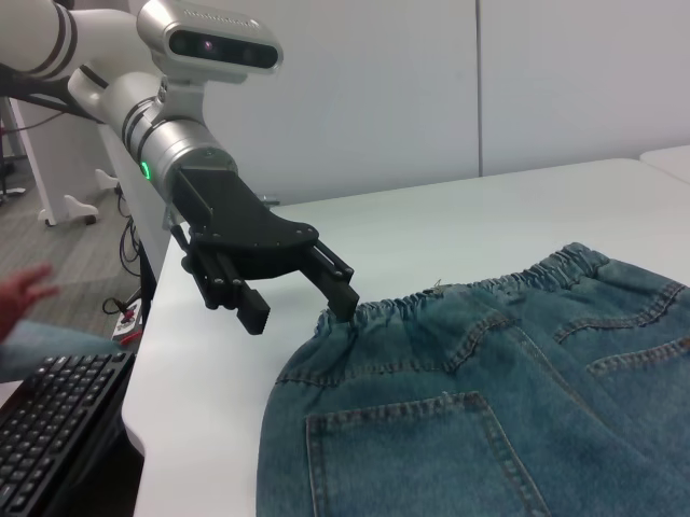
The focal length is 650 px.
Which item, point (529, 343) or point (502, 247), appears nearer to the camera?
point (529, 343)

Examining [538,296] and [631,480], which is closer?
[631,480]

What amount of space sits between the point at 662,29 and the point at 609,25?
0.070 m

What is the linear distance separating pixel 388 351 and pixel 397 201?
33.0 cm

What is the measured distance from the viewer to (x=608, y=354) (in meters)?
0.447

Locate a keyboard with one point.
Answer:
(54,420)

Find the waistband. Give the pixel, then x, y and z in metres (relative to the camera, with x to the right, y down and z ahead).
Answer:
(485,291), at (0.109, 0.026, 0.535)

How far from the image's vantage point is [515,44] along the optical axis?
76.6cm

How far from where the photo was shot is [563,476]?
1.170 feet

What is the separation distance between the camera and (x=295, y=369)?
1.513ft

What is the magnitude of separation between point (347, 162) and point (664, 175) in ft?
1.211

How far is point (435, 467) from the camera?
0.373 metres

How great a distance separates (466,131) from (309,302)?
0.354 meters

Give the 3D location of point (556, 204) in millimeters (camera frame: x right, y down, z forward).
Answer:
(223, -61, 714)

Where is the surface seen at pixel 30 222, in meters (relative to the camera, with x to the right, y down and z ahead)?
(-1.551, -0.182, 3.182)

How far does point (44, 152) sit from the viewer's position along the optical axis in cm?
290.2

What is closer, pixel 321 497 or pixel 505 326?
pixel 321 497

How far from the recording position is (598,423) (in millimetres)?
387

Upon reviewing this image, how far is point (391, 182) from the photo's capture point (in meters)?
0.829
